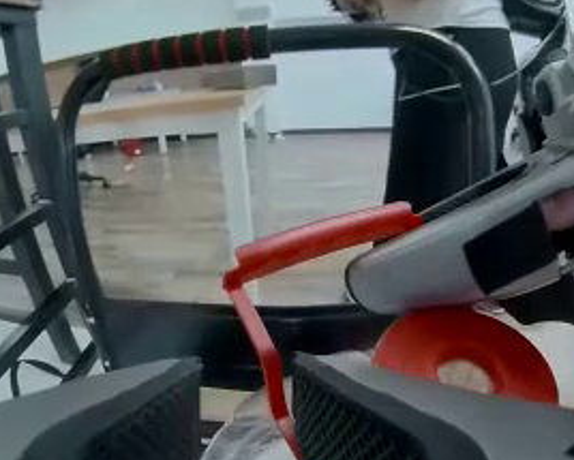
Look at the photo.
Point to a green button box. The camera can't see the green button box from here.
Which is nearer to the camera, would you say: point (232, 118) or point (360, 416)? point (360, 416)
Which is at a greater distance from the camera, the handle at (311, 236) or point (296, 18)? point (296, 18)
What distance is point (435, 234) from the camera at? 12.3cm
